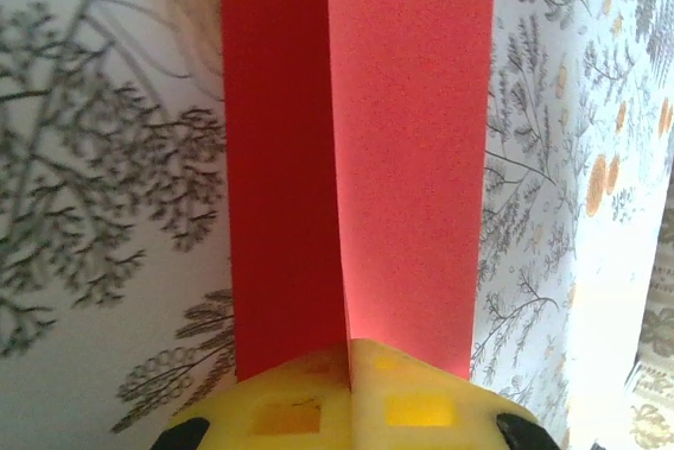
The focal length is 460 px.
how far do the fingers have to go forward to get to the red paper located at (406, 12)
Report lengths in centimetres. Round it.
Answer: Approximately 5 centimetres.
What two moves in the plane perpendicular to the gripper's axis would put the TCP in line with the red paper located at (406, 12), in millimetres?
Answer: 13 millimetres right; 64 millimetres up.
